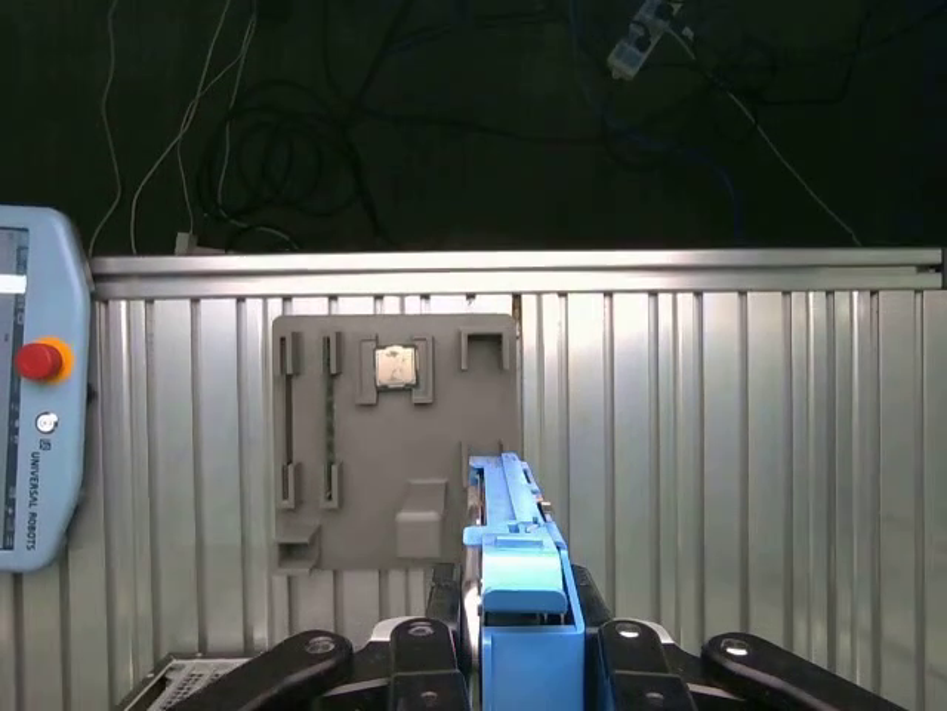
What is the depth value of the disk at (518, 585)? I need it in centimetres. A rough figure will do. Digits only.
12
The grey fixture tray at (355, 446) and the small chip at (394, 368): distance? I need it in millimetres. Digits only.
77
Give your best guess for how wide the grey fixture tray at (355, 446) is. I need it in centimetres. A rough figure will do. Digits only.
21
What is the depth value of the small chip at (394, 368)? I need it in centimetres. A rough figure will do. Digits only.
49
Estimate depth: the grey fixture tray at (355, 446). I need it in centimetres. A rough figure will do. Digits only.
50
